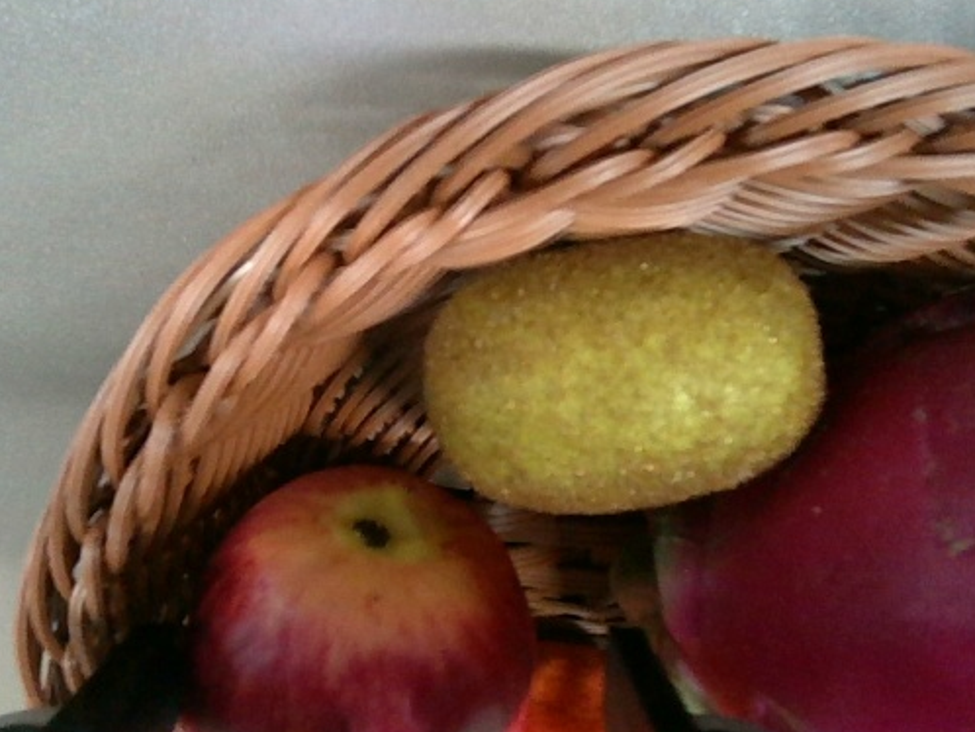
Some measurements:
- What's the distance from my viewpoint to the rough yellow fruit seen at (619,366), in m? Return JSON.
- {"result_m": 0.112}
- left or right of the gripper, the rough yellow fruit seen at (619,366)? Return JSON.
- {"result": "right"}
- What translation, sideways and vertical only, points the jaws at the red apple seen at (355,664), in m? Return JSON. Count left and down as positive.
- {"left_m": 0.003, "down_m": -0.023}
